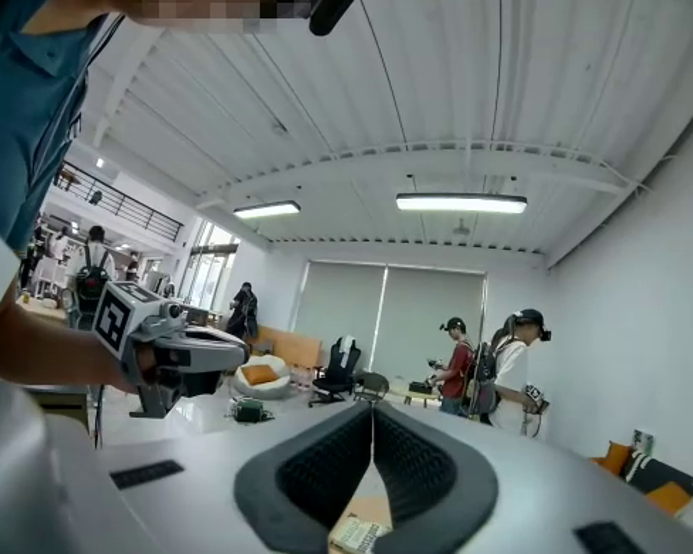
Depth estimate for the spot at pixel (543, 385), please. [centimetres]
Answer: 208.0 cm.
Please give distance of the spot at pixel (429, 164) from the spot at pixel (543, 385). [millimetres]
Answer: Around 3321 mm, point to point.
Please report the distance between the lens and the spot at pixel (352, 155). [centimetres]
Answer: About 199.0 cm from the camera.
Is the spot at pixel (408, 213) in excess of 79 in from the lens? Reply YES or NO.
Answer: YES.
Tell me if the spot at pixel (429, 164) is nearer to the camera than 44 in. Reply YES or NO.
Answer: NO.
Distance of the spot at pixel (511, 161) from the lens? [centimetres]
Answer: 134.1 cm from the camera.
